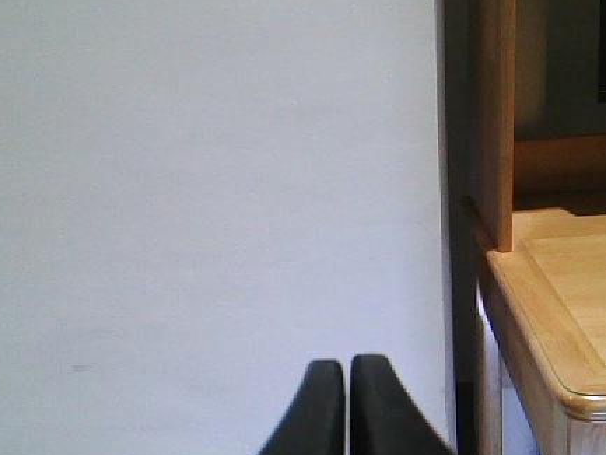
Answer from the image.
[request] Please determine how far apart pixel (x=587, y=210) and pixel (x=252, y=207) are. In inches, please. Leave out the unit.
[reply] 17.5
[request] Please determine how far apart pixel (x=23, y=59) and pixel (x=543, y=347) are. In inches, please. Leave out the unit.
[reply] 23.6
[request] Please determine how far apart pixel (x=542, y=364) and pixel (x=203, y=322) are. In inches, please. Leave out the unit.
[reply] 16.7
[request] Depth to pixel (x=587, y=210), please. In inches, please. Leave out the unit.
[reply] 35.4
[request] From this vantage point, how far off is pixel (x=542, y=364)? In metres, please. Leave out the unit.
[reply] 0.571
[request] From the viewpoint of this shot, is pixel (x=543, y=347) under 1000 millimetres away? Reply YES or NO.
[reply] YES
